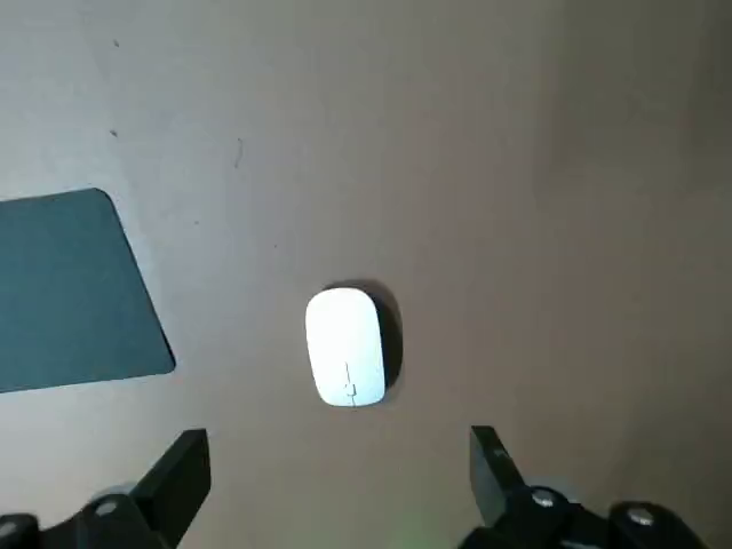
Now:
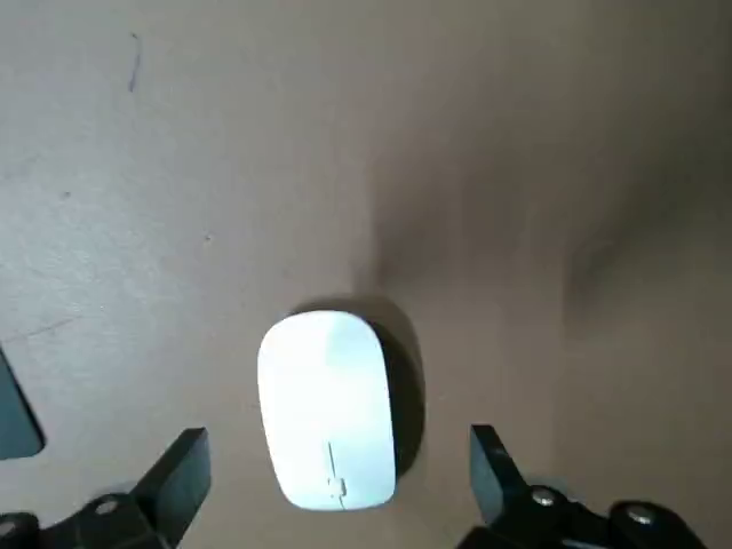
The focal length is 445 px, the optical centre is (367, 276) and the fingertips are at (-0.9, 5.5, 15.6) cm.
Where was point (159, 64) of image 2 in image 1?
[252, 154]
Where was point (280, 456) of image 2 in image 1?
[317, 370]
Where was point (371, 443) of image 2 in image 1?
[370, 364]
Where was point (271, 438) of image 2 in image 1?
[312, 360]
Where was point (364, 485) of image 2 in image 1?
[366, 390]
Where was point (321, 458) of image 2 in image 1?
[342, 371]
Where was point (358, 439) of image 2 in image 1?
[363, 363]
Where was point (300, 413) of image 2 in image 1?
[329, 346]
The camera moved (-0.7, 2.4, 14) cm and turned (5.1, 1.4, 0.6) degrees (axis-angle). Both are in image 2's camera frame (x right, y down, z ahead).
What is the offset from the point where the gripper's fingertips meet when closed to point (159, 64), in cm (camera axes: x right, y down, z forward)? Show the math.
Match in image 1: (252, 154)
Lens distortion: small
Without the rotation = (252, 154) rotated by (-5.1, -1.4, -0.6) degrees = (242, 196)
Disparity in y = 196 - 64 = 132 px
Pixels from centre = 196 - 276 = -80 px
Depth = (focal length × move down - pixels from centre × move ahead) / disparity = (445 × 2.4 - (-80) × 14) / 132 = (1068 - (-1120)) / 132 = 2188 / 132 = 16.6 cm
Right of the camera ≈ -7.9 cm
Down from the camera ≈ -8.0 cm
Offset = (right, down, depth) - fingertips = (-7.9, -8.0, 16.6) - (-0.9, 5.5, 15.6) = (-7.0, -13.5, 1.0) cm
Is that point where the fingertips would close? no
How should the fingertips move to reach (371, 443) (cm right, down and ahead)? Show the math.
Match in image 1: (370, 364)
Lens distortion: small
Without the rotation = (370, 364) rotated by (-5.1, -1.4, -0.6) degrees = (360, 406)
Disparity in y = 406 - 443 = -37 px
Pixels from centre = 406 - 276 = 130 px
Depth = (focal length × move down - pixels from centre × move ahead) / disparity = (445 × 2.4 - 130 × 14) / (-37) = (1068 - 1820) / (-37) = -752 / (-37) = 20.3 cm
Right of the camera = (x - centre x) × depth / focal length = (371 - 367) × 20.3 / 445 = 0.2 cm
Down from the camera = (y - centre y) × depth / focal length = (443 - 276) × 20.3 / 445 = 7.6 cm
Offset = (right, down, depth) - fingertips = (0.2, 7.6, 20.3) - (-0.9, 5.5, 15.6) = (1.1, 2.1, 4.7) cm
Is that point where the fingertips would close? no
